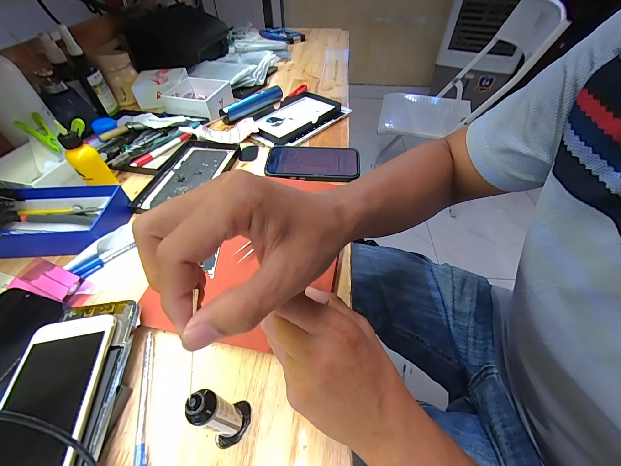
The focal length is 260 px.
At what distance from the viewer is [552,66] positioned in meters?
0.235

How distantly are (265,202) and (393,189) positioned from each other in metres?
0.147

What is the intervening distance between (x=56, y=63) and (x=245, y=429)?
65.1 cm

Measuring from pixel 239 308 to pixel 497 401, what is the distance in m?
0.367

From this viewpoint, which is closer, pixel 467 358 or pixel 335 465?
pixel 335 465

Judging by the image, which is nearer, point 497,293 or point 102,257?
point 102,257

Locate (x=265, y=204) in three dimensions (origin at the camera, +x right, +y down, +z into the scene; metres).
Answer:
(-0.023, -0.014, 0.132)

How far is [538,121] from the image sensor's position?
0.236m

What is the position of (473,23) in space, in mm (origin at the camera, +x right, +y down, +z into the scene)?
(755, -967, 1217)

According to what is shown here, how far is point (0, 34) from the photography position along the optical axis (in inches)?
19.53

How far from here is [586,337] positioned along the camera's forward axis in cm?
22.8

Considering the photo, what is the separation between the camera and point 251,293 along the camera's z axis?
0.127 metres

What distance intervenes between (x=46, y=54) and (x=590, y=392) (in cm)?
85.5

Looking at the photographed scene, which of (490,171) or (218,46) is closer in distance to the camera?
(490,171)

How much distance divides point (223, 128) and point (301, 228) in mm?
445

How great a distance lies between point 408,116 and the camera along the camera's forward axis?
113.3cm

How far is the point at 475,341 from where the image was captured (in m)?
0.380

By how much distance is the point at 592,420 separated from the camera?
0.233 meters

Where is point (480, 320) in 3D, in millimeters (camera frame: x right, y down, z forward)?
(257, 131, 397)

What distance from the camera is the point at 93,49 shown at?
20.71 inches

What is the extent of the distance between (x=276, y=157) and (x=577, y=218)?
1.183ft

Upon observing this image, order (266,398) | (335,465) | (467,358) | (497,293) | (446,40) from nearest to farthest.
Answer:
(335,465) → (266,398) → (467,358) → (497,293) → (446,40)

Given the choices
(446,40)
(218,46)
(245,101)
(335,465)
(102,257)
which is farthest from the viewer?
(446,40)
